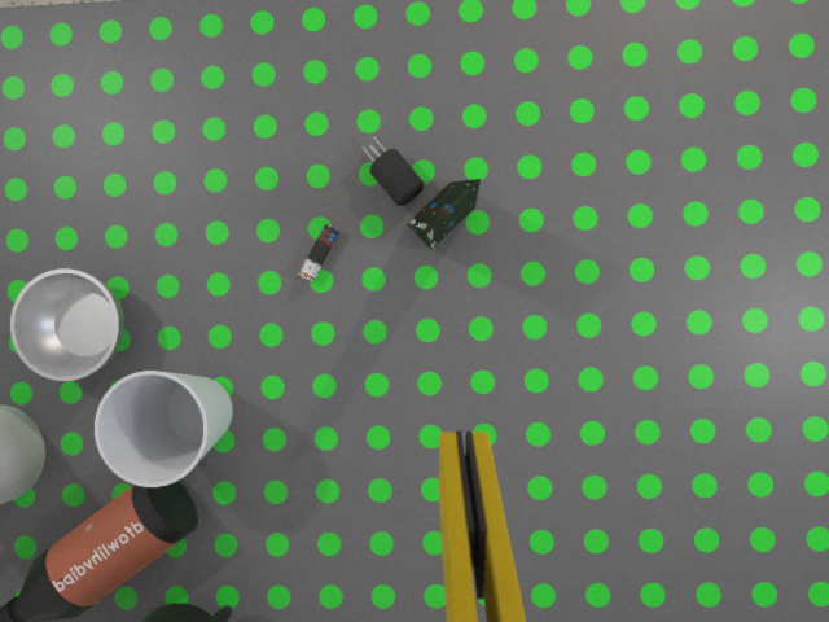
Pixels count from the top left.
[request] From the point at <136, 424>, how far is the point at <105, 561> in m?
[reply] approx. 0.111 metres
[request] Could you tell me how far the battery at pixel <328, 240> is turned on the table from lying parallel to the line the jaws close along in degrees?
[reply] approx. 62 deg
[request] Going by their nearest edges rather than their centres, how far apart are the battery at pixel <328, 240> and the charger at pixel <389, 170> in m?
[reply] approx. 0.053 metres
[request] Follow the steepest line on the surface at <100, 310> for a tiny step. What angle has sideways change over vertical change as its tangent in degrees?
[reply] approx. 90 deg
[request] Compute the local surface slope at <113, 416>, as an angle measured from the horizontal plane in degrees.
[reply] approx. 82 deg
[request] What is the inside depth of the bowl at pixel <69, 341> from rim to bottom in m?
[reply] approx. 0.032 metres
